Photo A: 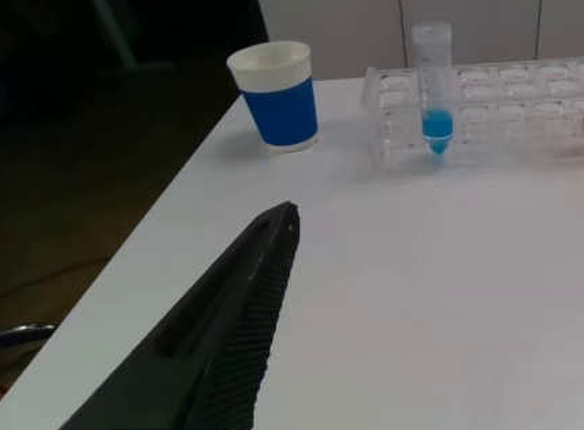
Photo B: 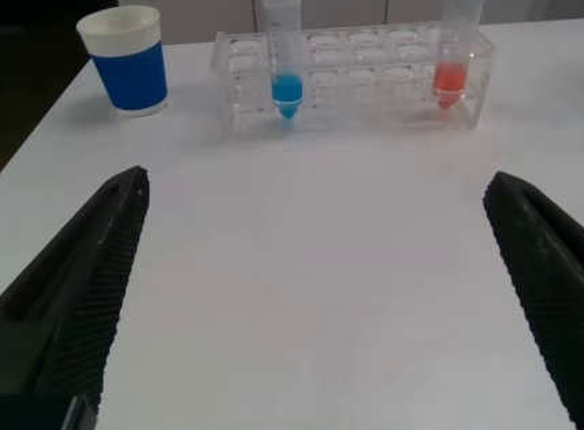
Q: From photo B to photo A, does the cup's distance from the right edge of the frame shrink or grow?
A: shrink
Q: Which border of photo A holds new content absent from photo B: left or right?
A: left
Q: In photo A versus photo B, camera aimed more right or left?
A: left
